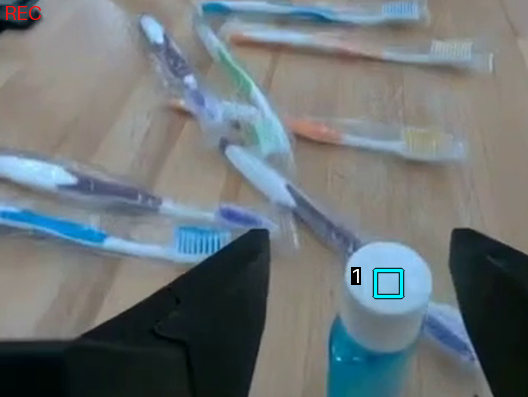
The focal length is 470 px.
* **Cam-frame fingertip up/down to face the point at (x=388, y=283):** down
